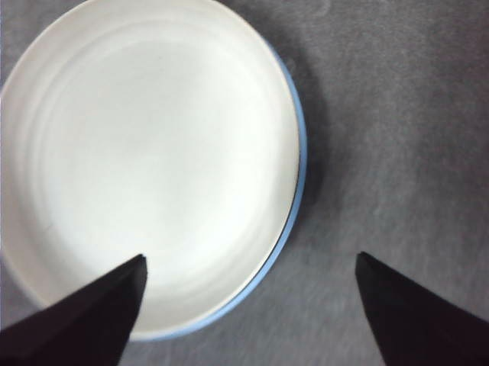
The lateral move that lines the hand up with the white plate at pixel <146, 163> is 7.1 cm to the left.
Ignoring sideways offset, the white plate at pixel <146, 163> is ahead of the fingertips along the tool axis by 11.7 cm.
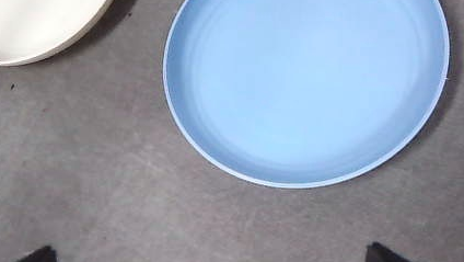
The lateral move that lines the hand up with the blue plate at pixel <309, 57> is 7.3 cm to the right.
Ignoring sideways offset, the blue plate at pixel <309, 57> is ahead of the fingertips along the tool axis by 26.3 cm.
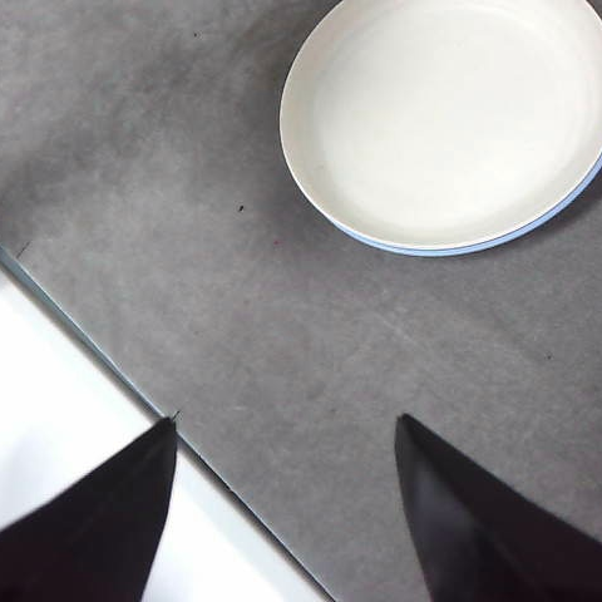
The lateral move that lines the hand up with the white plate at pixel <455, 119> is 11.2 cm to the right.
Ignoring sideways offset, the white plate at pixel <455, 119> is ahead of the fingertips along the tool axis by 28.2 cm.
